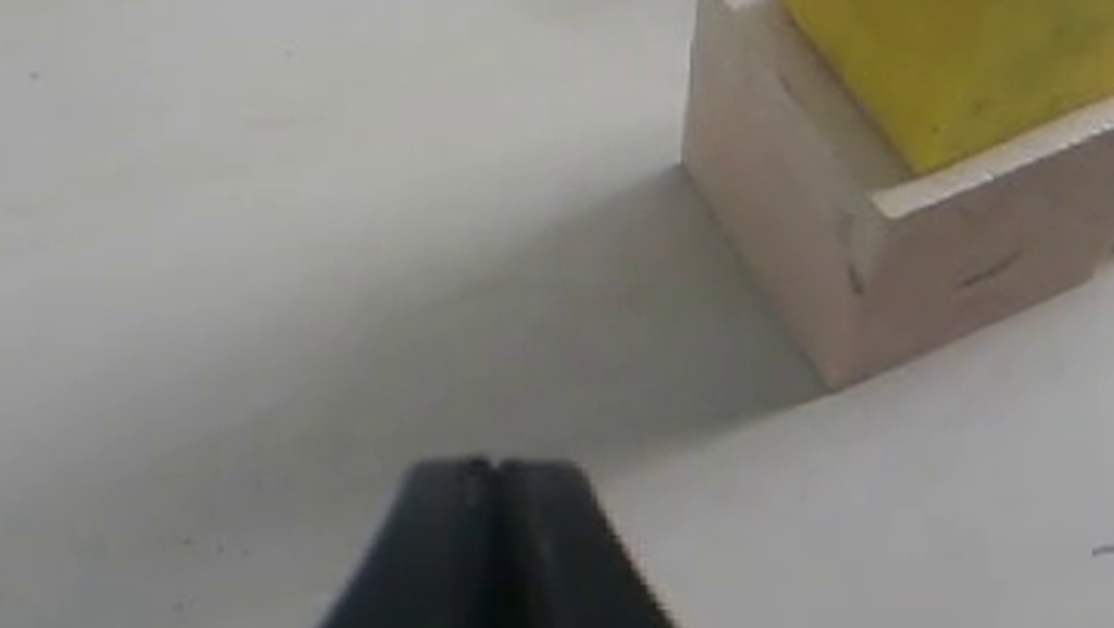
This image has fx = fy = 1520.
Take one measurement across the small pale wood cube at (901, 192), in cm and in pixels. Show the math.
Actual span ≈ 11.0 cm
Endpoints: (683, 133), (1110, 250)
Span in pixels = √((1110 − 683)² + (250 − 133)²) = 443 px
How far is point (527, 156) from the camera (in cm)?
42.8
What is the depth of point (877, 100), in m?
0.324
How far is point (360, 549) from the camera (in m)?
0.363
